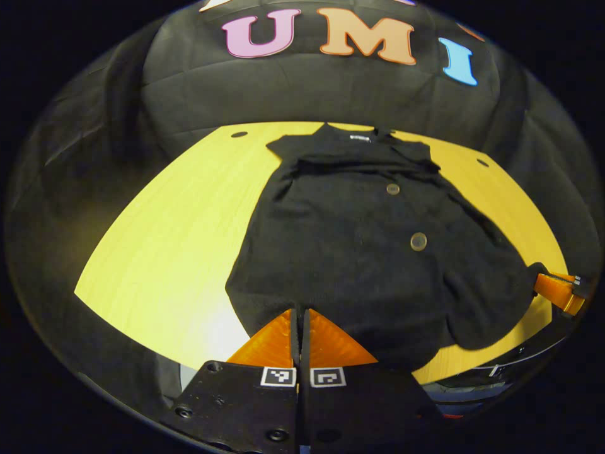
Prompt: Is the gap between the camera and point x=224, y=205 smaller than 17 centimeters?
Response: no

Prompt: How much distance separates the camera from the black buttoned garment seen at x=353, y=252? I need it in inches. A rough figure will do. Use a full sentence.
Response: The black buttoned garment seen at x=353, y=252 lies at roughly 9 inches from the camera.

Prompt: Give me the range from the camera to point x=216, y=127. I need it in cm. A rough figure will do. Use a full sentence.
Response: Point x=216, y=127 has a depth from the camera of 66 centimeters.

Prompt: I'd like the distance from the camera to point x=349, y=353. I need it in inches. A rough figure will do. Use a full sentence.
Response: The camera is separated from point x=349, y=353 by 3 inches.

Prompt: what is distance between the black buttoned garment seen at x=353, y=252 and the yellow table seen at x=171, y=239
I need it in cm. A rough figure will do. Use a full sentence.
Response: A straight line from the black buttoned garment seen at x=353, y=252 to the yellow table seen at x=171, y=239 would be 26 centimeters long.

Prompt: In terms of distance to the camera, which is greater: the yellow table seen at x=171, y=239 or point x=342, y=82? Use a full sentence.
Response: Ranking the yellow table seen at x=171, y=239 and point x=342, y=82 by depth, the farther comes out as point x=342, y=82.

